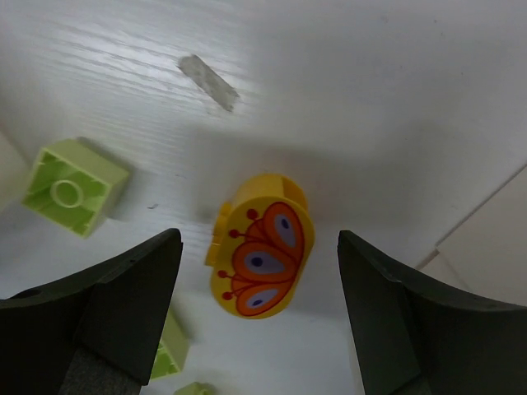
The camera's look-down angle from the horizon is 69°.
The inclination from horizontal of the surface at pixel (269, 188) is 89°.
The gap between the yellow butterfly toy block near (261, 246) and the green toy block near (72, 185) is 0.045 meters.
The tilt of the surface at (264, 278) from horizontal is 1°.
